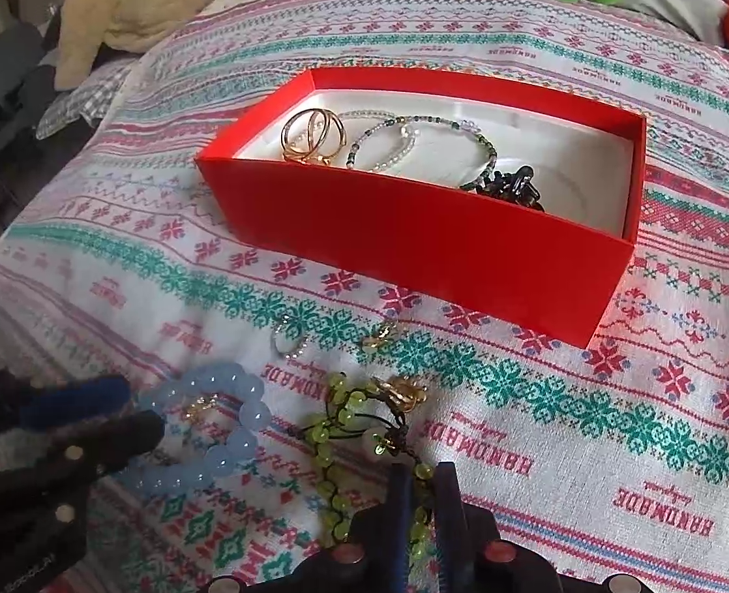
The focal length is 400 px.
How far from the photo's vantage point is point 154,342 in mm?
177

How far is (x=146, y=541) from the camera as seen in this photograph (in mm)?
116

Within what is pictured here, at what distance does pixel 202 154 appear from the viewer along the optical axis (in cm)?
17.0

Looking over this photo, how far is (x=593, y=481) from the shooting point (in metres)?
0.102

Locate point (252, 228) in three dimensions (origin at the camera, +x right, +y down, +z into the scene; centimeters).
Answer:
(-5.5, -3.5, 19.2)

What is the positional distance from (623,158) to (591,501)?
0.135 metres

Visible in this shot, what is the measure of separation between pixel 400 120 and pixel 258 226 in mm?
82

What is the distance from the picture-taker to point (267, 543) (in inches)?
4.41

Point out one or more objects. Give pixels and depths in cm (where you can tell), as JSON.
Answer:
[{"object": "small silver ring", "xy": [291, 342]}, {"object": "red box", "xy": [422, 239], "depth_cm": 13.8}, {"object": "green bracelet", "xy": [356, 455]}, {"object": "dark clip", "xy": [513, 184], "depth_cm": 12.1}]

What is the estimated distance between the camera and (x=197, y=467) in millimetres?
136

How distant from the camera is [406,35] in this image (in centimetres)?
33.5

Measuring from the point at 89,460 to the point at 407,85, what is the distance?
0.213m

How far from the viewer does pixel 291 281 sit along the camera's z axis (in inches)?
7.19

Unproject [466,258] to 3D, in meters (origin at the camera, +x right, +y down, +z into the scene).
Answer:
(0.034, -0.014, 0.133)

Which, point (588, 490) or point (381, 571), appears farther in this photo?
point (588, 490)

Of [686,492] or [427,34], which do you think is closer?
[686,492]

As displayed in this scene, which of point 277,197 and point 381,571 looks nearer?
point 381,571

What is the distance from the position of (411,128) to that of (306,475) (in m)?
0.152
